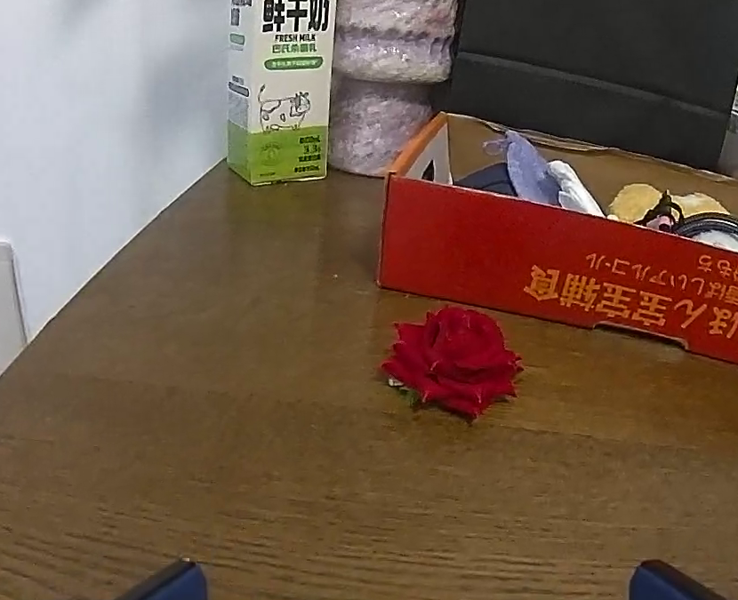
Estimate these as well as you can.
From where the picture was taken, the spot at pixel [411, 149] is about 42 cm away.
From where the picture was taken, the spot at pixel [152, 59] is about 69 cm away.
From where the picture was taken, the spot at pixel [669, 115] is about 54 cm away.
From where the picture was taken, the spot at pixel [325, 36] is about 53 cm away.
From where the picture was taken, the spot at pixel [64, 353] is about 32 cm away.
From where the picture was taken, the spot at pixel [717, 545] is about 23 cm away.
